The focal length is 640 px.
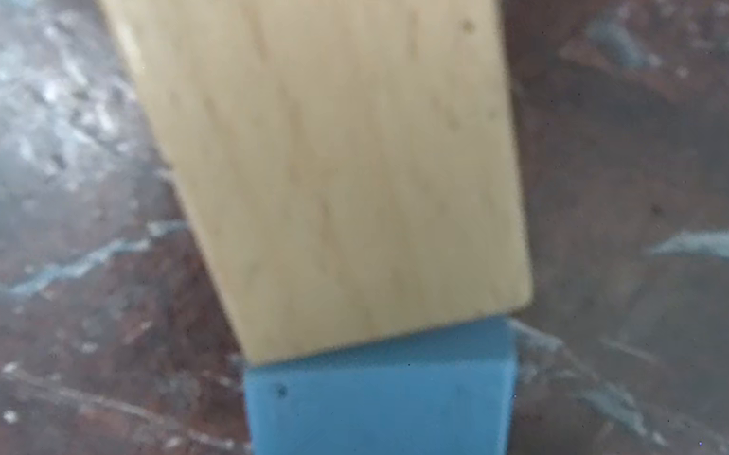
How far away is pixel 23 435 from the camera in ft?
0.304

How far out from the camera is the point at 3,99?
6.5 centimetres

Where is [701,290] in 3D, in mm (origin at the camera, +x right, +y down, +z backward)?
(44, 7, -84)

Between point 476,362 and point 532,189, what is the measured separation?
0.020m

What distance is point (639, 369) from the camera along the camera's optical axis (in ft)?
0.301

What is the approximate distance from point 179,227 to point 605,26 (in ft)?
0.169

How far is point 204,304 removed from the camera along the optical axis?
3.20 inches

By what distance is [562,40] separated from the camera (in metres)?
0.064

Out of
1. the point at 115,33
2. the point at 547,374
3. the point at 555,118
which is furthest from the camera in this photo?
the point at 547,374

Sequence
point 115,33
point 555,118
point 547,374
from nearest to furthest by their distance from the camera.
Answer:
point 115,33 < point 555,118 < point 547,374

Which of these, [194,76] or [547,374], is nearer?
[194,76]

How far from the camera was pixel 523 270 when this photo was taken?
6.2cm

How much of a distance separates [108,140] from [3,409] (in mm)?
43

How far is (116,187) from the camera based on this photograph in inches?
2.82

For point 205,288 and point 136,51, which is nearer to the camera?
point 136,51

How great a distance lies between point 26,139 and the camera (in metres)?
0.068

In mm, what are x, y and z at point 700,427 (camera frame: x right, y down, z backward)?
(50, 27, -99)

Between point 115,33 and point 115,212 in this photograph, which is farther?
point 115,212

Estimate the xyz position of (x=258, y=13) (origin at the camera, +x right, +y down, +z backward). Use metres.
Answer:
(-0.008, -0.015, -0.047)

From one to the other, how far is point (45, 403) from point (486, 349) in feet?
0.195

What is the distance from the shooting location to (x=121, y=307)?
81 mm
